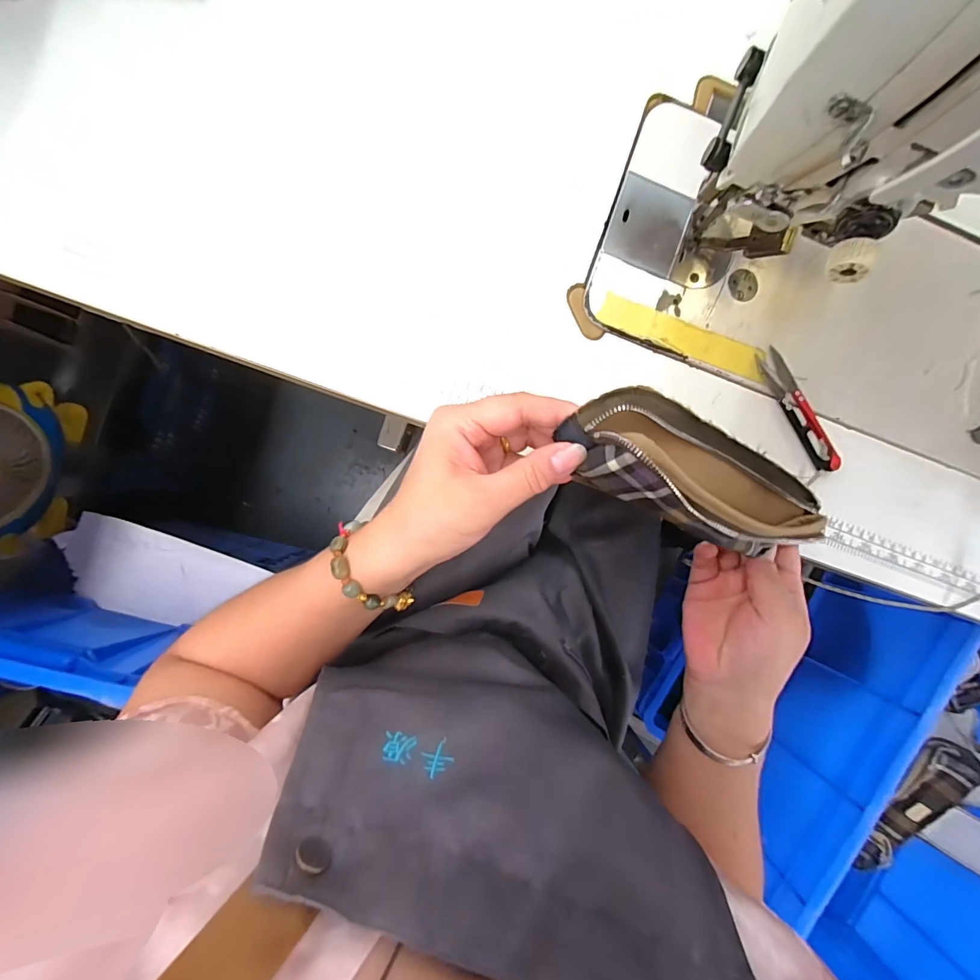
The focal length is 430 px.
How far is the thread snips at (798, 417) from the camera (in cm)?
33.4
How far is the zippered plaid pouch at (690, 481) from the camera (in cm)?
24.0
